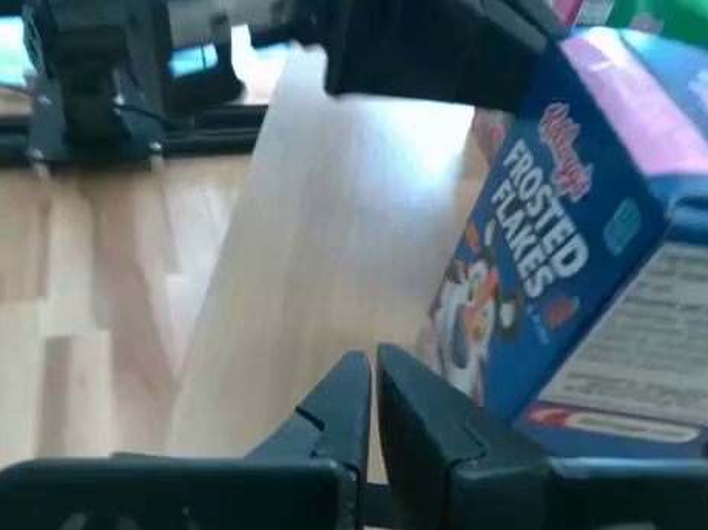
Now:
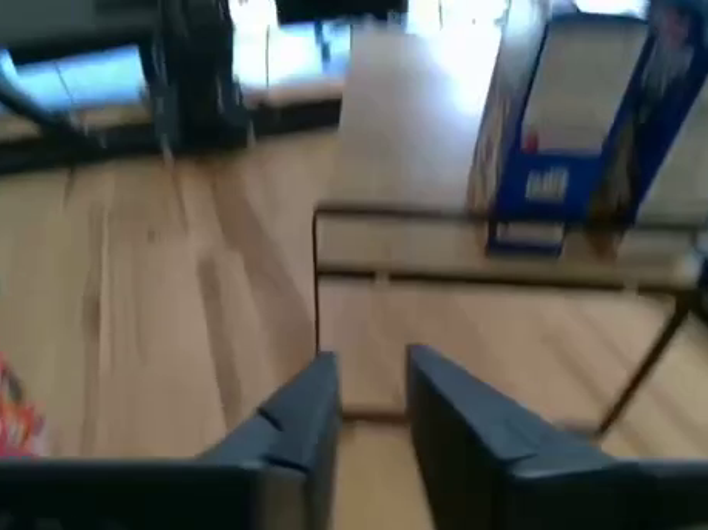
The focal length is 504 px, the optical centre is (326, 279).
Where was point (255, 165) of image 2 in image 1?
[157, 192]
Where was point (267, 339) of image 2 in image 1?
hidden
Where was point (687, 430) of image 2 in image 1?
out of view
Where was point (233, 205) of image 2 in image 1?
[115, 252]
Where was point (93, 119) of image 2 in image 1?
out of view
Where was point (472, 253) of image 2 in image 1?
hidden
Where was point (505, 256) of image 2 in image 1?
hidden
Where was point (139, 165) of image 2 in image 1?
[1, 180]
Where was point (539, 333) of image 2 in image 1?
hidden
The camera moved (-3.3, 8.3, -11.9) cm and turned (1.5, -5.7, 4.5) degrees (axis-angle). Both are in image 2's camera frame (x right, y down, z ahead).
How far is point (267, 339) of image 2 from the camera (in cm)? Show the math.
Match in image 1: hidden, so can't triangulate
Depth ≈ 41.8 cm
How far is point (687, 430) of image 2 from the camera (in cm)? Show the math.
Match in image 1: out of view, so can't triangulate
Depth ≈ 35.4 cm
